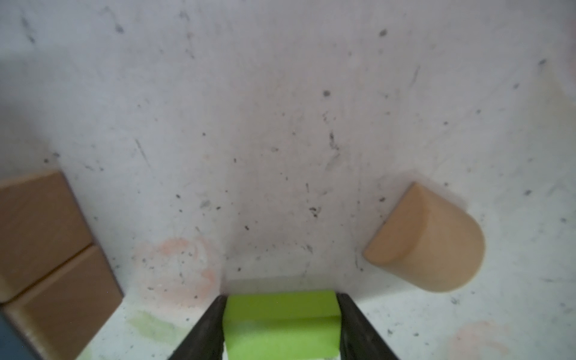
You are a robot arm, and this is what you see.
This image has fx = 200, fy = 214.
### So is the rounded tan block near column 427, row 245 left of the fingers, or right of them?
right

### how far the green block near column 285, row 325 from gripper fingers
around 1.3cm

